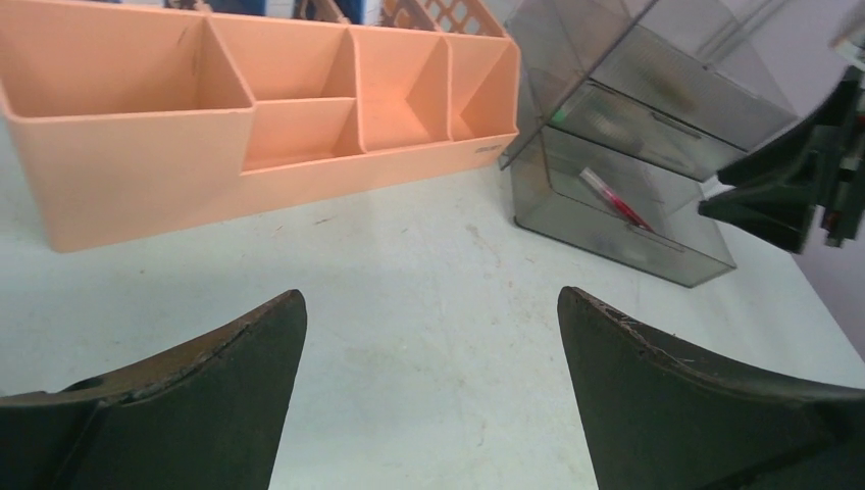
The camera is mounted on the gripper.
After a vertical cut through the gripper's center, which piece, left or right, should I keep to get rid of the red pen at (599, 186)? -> left
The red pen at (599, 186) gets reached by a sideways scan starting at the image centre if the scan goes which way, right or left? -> right
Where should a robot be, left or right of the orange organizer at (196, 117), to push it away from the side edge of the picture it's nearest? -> left
